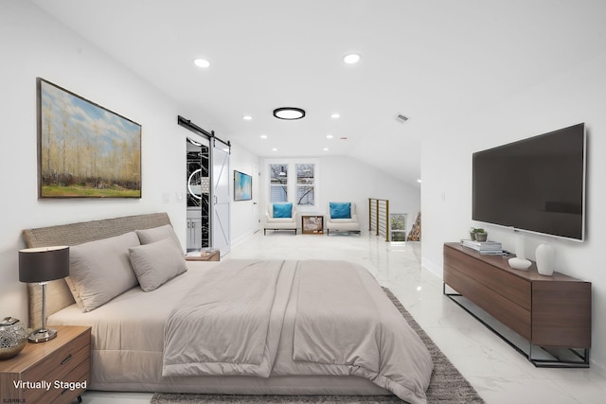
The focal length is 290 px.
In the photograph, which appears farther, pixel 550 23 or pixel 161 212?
pixel 161 212

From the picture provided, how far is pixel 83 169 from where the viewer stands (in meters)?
2.24

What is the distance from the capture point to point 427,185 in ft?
15.2

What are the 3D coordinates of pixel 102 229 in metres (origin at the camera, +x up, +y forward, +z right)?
(-0.22, 2.36, -1.64)

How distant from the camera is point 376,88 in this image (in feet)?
10.8

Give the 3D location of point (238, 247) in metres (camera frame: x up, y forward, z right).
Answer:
(-1.02, 6.46, -1.46)

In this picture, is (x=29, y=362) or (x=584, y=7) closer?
(x=29, y=362)

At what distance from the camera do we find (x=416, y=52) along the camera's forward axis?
7.86 feet

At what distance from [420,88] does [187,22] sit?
240 cm

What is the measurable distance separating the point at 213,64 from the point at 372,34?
4.79ft

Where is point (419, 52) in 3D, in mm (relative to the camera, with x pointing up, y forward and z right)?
(1241, 2389, 970)

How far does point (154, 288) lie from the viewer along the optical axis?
7.22ft

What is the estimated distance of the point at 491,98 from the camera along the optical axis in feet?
9.75

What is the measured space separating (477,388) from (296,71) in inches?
115

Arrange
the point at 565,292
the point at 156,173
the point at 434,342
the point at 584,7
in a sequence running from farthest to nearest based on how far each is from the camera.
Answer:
the point at 156,173 > the point at 434,342 > the point at 565,292 > the point at 584,7

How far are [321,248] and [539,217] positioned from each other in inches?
172

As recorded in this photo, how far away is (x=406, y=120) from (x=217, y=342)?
12.9 feet

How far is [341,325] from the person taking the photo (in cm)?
171

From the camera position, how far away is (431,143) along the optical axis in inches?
176

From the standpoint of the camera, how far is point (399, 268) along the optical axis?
465 centimetres

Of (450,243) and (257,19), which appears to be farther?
(450,243)

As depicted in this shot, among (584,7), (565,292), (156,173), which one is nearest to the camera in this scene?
(584,7)

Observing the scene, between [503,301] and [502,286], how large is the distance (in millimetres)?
121
